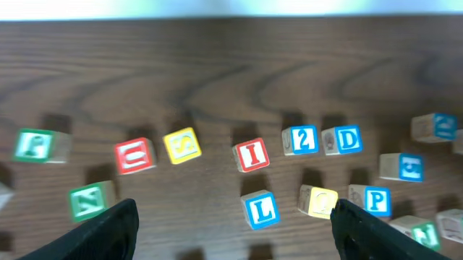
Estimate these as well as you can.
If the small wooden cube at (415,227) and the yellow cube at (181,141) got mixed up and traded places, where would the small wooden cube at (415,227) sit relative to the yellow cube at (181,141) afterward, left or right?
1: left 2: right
1
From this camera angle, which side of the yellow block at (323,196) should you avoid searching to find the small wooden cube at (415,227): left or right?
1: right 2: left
2
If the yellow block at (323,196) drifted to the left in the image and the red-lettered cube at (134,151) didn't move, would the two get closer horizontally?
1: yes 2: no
1
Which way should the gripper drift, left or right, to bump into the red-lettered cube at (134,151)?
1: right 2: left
2
